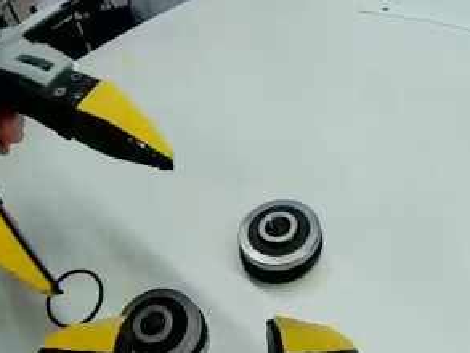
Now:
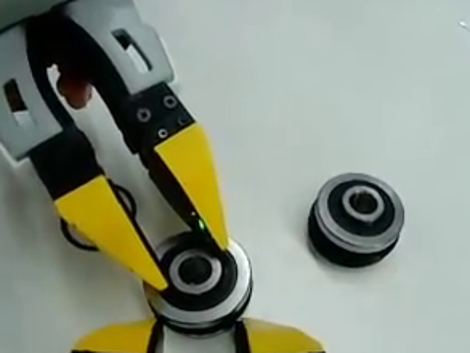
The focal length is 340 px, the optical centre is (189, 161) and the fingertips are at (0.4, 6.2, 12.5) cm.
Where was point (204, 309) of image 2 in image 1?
[163, 349]
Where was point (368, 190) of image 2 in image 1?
[280, 213]
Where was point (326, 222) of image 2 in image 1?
[250, 253]
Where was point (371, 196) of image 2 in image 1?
[284, 218]
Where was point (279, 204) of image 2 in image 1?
[214, 247]
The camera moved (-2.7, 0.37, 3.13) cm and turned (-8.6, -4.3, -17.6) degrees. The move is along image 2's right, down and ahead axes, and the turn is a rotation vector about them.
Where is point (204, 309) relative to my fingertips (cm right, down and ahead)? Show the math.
Same point in image 1: (163, 349)
Lens distortion: too large to triangulate
Depth by eye ≈ 11.3 cm
Right of the camera ≈ 0.5 cm
Down from the camera ≈ 5.3 cm
From the fingertips = (right, down, depth) - fingertips = (0.5, 5.3, 11.3) - (0.4, 6.2, 12.5) = (0.1, -0.9, -1.2) cm
Between the fingers? yes
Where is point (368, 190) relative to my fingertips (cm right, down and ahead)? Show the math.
Same point in image 1: (280, 213)
Lens distortion: too large to triangulate
Depth by eye ≈ 13.5 cm
Right of the camera ≈ 7.9 cm
Down from the camera ≈ 1.3 cm
From the fingertips = (right, down, depth) - fingertips = (7.9, 1.3, 13.5) - (0.4, 6.2, 12.5) = (7.5, -4.9, 1.0) cm
Between the fingers? no
